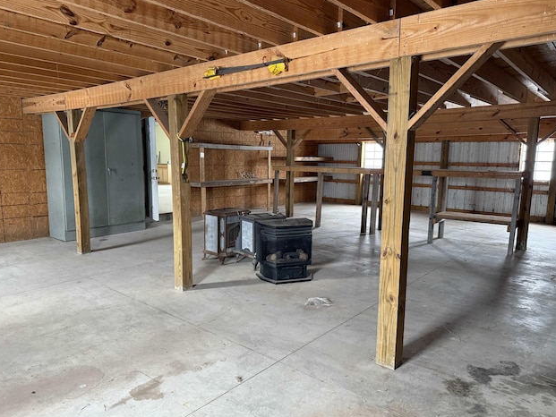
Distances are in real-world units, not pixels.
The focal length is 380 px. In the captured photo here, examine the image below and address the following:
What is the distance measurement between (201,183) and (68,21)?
5738 millimetres

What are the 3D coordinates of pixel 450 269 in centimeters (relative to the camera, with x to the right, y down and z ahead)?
(226, 80, 500)

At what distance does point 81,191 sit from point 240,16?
400 centimetres

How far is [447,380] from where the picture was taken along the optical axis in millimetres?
2452

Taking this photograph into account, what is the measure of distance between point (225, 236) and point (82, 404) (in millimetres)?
3005

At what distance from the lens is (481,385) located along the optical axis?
94.9 inches

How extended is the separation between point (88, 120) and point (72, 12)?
8.82ft

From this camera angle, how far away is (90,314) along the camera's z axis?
11.2 ft

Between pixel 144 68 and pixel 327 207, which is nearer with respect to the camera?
pixel 144 68

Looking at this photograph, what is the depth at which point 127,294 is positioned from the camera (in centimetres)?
389

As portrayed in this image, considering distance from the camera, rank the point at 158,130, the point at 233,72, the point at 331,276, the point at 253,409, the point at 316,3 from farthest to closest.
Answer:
1. the point at 158,130
2. the point at 331,276
3. the point at 233,72
4. the point at 316,3
5. the point at 253,409

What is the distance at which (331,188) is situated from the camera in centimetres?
1322

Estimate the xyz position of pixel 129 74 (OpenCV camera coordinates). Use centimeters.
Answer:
(-158, -142, 406)

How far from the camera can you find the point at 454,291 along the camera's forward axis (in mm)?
4182

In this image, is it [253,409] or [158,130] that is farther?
[158,130]

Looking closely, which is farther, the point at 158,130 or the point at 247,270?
the point at 158,130

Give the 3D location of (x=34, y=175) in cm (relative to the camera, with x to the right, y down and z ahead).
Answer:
(-407, -55, 635)

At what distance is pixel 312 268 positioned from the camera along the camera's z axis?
4998mm

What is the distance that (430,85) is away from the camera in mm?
4785

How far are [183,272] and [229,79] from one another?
200cm

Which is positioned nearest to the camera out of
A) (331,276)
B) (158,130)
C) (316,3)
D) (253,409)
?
(253,409)

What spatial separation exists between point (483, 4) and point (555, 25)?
375mm

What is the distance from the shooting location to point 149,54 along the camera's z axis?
342cm
